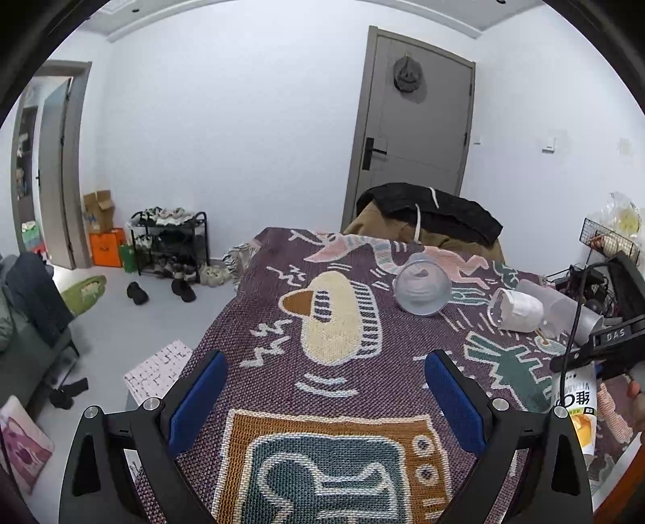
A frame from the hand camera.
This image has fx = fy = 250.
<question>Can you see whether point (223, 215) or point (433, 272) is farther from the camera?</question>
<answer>point (223, 215)</answer>
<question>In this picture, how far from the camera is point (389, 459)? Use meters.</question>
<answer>approximately 0.16 m</answer>
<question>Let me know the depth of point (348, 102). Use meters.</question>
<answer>approximately 1.37 m</answer>
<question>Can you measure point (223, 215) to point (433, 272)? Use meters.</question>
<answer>approximately 1.72 m</answer>
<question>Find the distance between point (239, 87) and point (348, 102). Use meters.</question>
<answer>approximately 0.77 m</answer>
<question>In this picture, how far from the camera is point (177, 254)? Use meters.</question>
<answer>approximately 1.62 m</answer>
